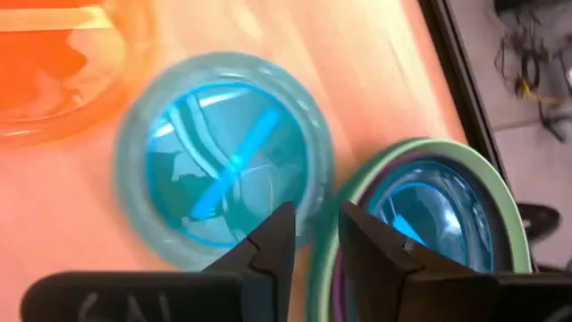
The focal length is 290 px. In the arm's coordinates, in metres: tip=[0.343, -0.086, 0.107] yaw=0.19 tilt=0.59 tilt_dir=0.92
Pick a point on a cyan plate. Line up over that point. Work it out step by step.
Cyan plate: pixel (223, 161)
Spot straight below the gripper: (231, 190)
Error right in the picture ≈ -0.006 m
Error up in the picture ≈ 0.022 m
Picture right, in the arm's axes = (cos(yaw), sin(yaw)) = (cos(0.19), sin(0.19)) = (0.982, 0.189)
Picture up, in the arm's axes = (-sin(yaw), cos(yaw)) = (-0.189, 0.982)
Move = error right · picture right + error up · picture up = -0.006 · (0.982, 0.189) + 0.022 · (-0.189, 0.982) = (-0.010, 0.020) m
New position = tip + move = (0.343, -0.086) + (-0.010, 0.020) = (0.333, -0.066) m
Length of the move = √((-0.010)² + 0.020²) = 0.022 m
Lined up to begin with (within 0.02 m)? 0.022 ≥ 0.02, so no
